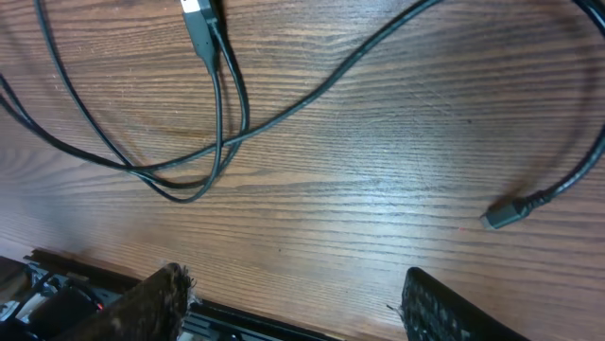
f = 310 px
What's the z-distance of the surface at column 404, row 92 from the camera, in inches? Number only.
6.6
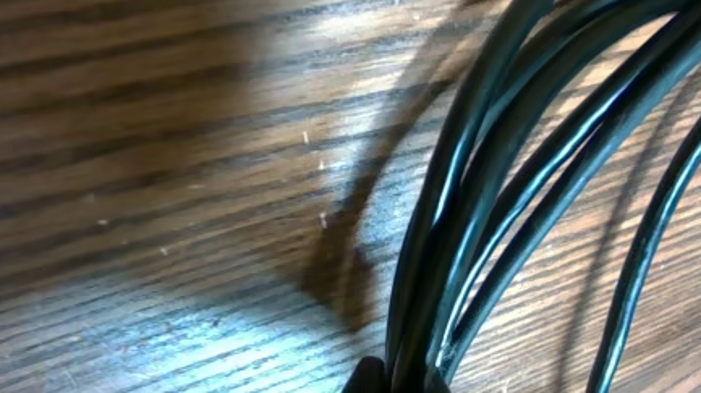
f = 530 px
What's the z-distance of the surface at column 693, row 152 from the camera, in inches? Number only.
4.0
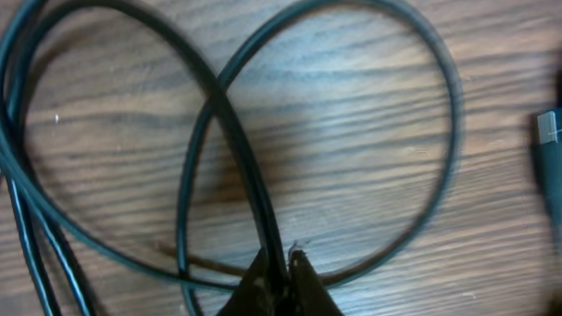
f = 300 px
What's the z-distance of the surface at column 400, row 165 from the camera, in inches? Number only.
5.1
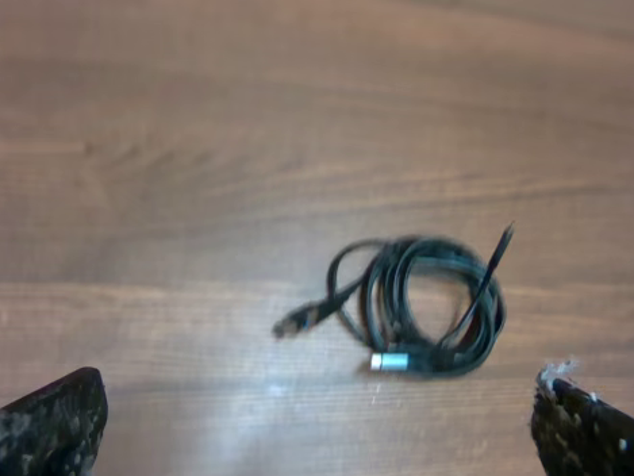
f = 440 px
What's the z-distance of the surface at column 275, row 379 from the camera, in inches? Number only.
13.0
